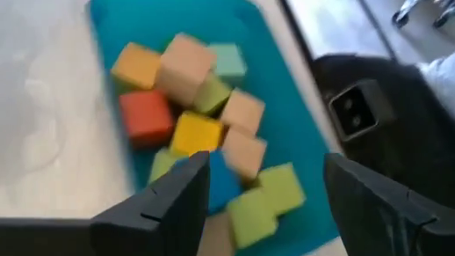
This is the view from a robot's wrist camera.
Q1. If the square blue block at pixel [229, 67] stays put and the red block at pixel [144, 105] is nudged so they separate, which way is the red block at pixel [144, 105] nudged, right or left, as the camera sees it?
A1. left

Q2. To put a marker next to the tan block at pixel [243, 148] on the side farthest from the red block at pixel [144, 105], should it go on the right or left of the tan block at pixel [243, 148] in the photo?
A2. right

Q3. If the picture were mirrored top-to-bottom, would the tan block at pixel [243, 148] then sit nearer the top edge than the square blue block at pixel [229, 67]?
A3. yes

